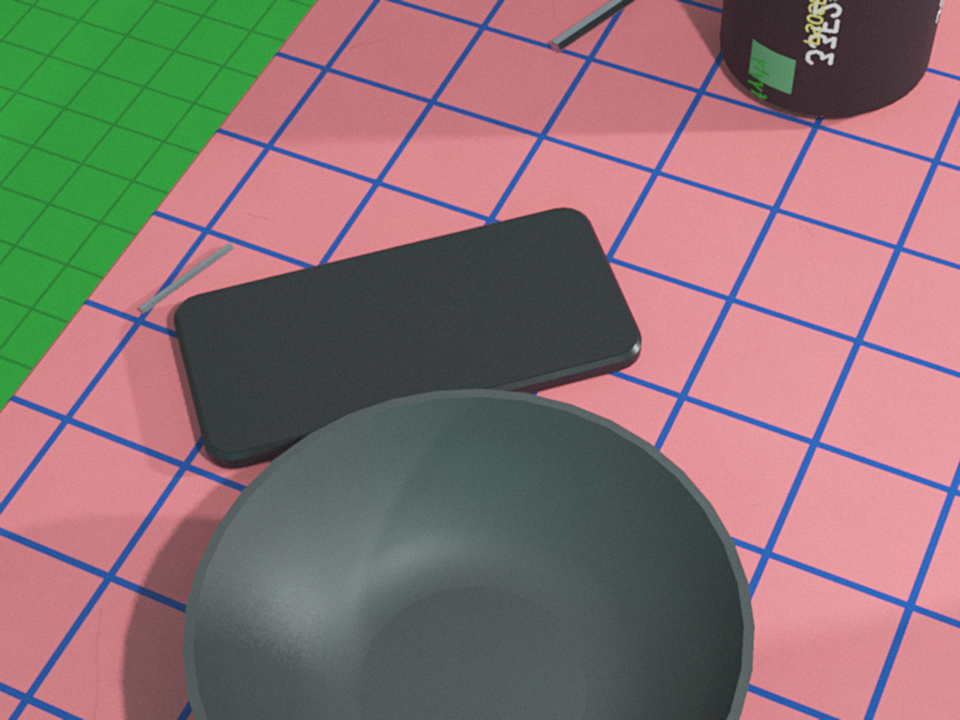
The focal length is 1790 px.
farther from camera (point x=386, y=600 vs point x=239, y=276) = point x=239, y=276
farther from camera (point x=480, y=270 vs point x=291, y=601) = point x=480, y=270
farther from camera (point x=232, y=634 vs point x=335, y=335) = point x=335, y=335
